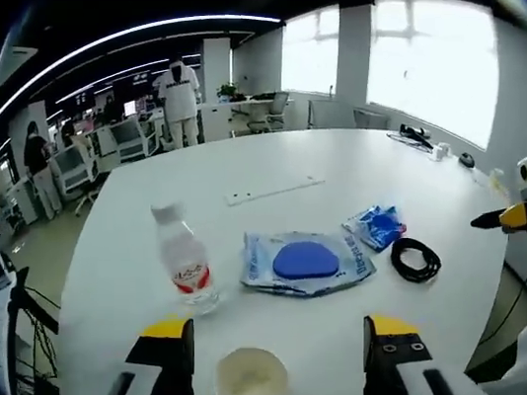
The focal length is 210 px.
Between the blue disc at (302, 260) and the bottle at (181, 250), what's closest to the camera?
the bottle

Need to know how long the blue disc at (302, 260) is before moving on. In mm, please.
approx. 108 mm

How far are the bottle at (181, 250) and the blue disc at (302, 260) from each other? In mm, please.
approx. 206 mm

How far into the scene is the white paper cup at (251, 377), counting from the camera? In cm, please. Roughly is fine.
approx. 15 cm

